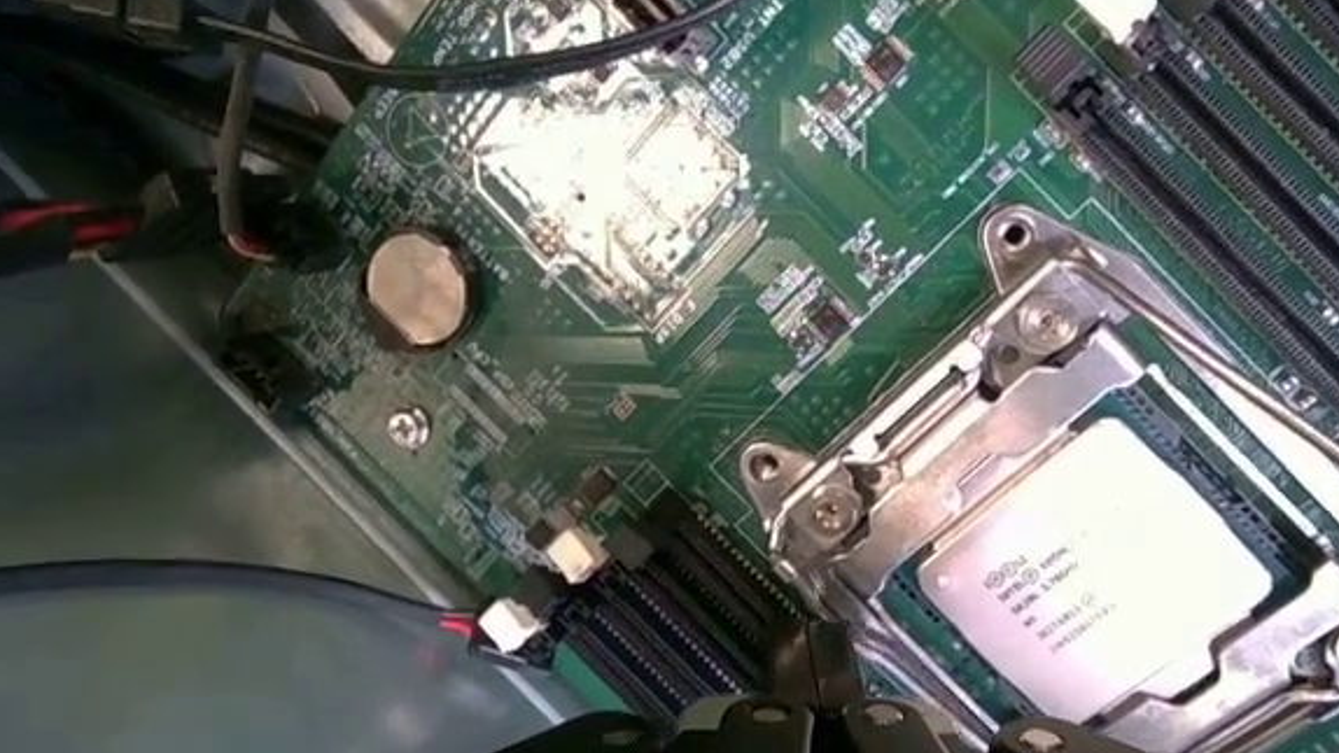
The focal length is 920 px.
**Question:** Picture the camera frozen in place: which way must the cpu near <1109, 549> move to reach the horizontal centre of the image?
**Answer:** left

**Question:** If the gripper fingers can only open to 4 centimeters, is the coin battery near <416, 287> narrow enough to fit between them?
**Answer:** yes

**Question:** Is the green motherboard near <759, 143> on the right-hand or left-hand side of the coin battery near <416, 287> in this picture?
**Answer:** right

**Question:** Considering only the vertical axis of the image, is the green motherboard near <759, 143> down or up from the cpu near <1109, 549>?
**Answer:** up

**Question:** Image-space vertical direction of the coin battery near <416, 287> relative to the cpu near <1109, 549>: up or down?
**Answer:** up

